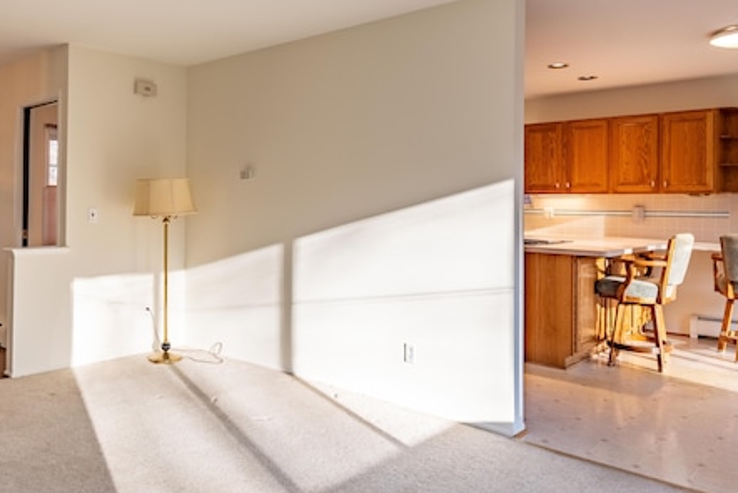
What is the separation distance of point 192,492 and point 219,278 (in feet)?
8.55

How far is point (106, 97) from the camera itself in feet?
16.0

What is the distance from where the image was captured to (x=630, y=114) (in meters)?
6.42

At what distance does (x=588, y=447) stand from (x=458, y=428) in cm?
69

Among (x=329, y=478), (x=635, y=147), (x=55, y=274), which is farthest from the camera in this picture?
(x=635, y=147)

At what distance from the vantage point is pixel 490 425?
3.60 m

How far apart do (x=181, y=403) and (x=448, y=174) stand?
2169 mm

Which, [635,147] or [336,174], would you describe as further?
[635,147]

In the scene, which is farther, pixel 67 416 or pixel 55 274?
pixel 55 274

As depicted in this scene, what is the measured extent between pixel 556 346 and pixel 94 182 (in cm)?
381

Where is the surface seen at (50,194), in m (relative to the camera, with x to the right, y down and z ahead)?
(-2.74, -0.45, 5.37)

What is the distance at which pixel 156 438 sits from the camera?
11.1 ft

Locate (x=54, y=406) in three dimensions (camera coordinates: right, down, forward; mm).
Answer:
(-1927, 979, 3842)

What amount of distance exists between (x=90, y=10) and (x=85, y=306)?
2243 millimetres

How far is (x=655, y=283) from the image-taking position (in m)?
5.15

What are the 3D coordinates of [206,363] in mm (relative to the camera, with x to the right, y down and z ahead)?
(-1273, 910, 4929)

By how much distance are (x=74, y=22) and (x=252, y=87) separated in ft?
4.33

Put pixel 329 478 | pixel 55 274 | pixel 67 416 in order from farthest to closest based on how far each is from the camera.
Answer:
pixel 55 274, pixel 67 416, pixel 329 478

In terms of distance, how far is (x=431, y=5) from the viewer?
12.2 feet

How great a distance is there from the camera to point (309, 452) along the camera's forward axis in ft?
10.6

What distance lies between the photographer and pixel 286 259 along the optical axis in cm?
467

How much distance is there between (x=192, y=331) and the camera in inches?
213

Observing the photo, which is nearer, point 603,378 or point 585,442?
point 585,442
